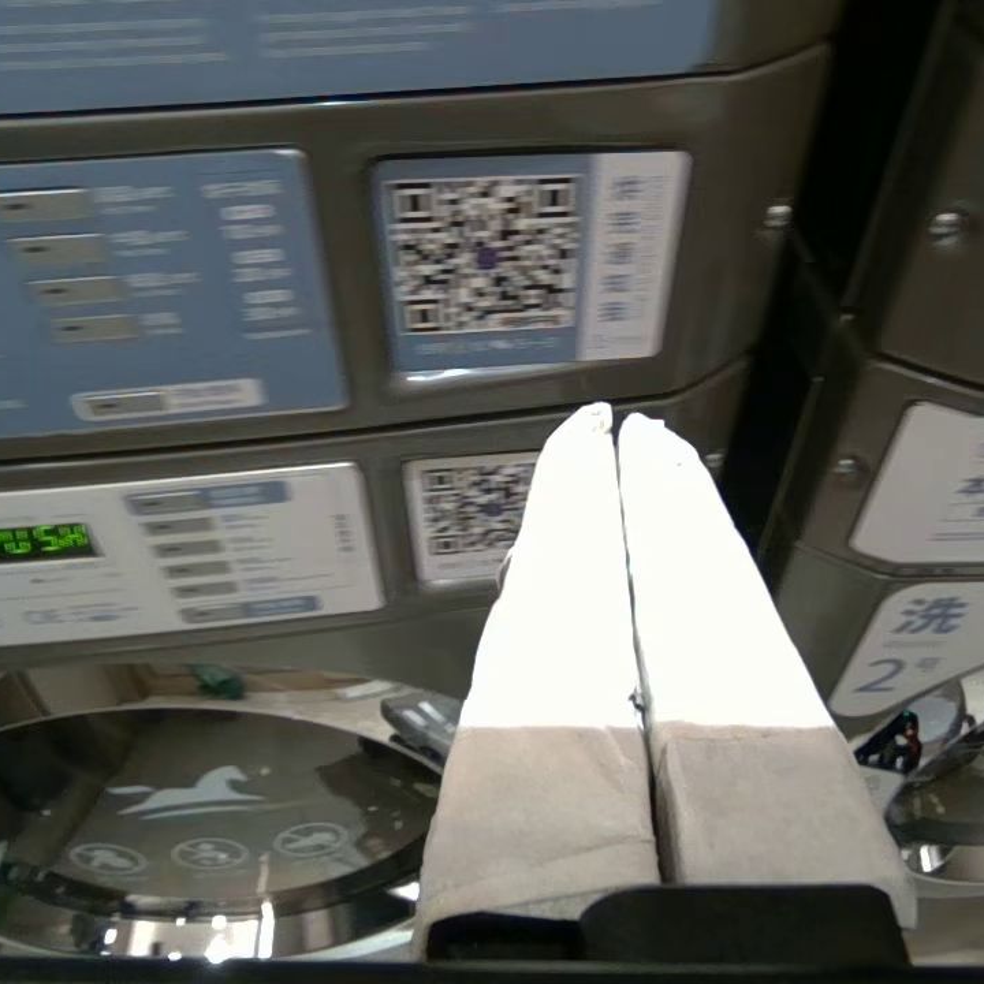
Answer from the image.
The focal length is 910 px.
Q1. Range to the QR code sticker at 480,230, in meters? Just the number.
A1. 0.299

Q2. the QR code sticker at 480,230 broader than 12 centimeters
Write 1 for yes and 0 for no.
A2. 0

